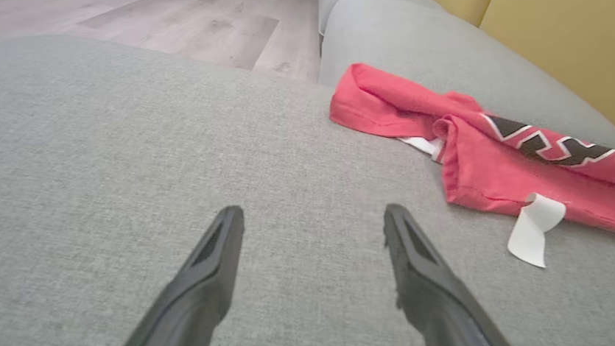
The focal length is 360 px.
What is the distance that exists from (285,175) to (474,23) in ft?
5.43

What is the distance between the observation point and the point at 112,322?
0.14 meters

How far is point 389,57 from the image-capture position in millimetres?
686

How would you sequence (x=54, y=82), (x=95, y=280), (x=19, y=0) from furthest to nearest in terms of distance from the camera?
(x=19, y=0)
(x=54, y=82)
(x=95, y=280)

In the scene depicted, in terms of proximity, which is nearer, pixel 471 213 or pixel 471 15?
pixel 471 213

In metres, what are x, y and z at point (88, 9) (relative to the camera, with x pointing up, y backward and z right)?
(0.739, -1.632, -0.985)

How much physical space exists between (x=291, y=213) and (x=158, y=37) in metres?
1.57

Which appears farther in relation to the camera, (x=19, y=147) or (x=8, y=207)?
(x=19, y=147)

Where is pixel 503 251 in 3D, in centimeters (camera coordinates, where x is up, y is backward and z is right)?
(-4.8, -21.7, 12.0)

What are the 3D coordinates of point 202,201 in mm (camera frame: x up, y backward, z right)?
(-16, -202, -59)

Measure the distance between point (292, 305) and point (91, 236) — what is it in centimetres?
10.0

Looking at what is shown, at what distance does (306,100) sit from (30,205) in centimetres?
23.8

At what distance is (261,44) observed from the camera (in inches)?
68.96

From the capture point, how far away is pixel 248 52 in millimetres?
1615

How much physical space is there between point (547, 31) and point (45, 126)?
4.178 feet

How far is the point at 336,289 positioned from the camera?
17.2 centimetres

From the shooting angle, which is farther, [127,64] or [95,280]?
[127,64]

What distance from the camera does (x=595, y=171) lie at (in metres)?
0.28

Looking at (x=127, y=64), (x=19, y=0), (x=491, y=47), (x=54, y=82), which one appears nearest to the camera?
(x=54, y=82)

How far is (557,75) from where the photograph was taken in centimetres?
96.5

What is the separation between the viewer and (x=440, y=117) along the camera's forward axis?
1.008 feet

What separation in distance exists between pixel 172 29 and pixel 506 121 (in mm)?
1674

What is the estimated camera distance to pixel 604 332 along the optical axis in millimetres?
182
